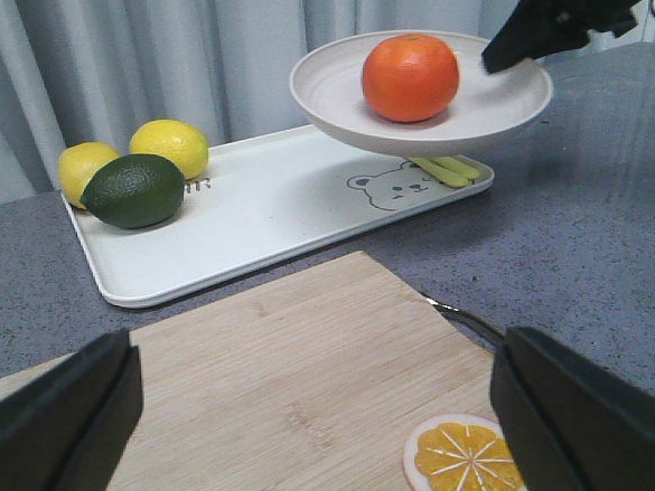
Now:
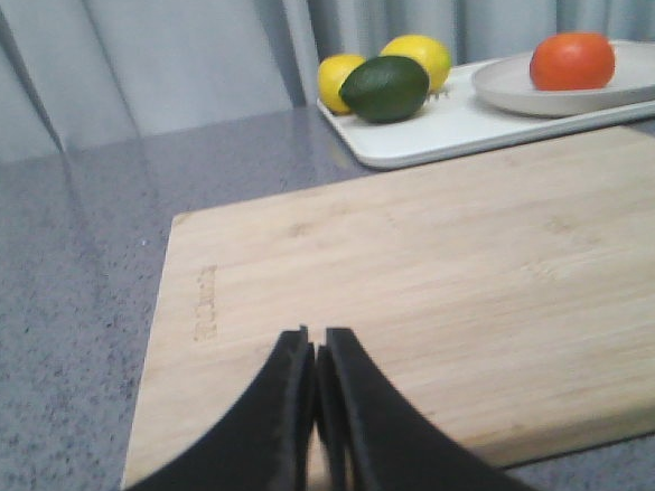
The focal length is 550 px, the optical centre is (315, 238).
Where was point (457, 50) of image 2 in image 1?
[219, 121]
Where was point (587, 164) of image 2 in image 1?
[329, 313]
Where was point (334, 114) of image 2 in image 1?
[80, 212]
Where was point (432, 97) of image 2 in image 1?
[193, 187]
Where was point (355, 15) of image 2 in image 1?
[101, 89]
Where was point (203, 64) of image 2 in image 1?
out of view
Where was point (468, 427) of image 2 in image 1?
out of view
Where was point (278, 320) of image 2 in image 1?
out of view
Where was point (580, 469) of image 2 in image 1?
out of view
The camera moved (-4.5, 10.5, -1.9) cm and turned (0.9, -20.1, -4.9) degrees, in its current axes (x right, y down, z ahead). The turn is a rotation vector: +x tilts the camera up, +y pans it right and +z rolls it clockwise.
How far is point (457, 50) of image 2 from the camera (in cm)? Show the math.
Same point in image 1: (219, 121)
Lens distortion: small
Corrected for the turn = (219, 121) rotated by (-0.9, 20.1, 4.9) degrees = (424, 130)
Parallax in y = 130 − 50 = 80 px
Pixels from centre = 130 − 238 = -108 px
Depth = (focal length × move down − pixels from centre × move ahead) / parallax = (550 × 10.5 − (-108) × (-1.9)) / 80 = (5775 − 205.2) / 80 = 5569.8 / 80 = 69.6 cm
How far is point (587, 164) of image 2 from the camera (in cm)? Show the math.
Same point in image 1: (329, 313)
Lens distortion: small
Corrected for the turn = (329, 313) rotated by (-0.9, 20.1, 4.9) degrees = (525, 337)
Parallax in y = 337 − 164 = 173 px
Pixels from centre = 337 − 238 = 99 px
Depth = (focal length × move down − pixels from centre × move ahead) / parallax = (550 × 10.5 − 99 × (-1.9)) / 173 = (5775 − (-188.1)) / 173 = 5963.1 / 173 = 34.5 cm
